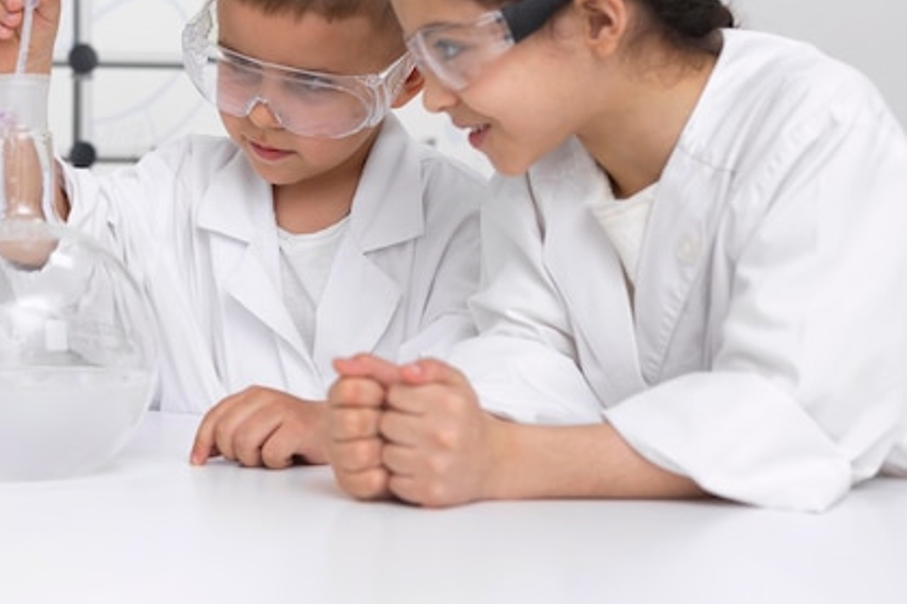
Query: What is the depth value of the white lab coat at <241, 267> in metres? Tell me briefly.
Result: Roughly 1.95 meters from the viewpoint.
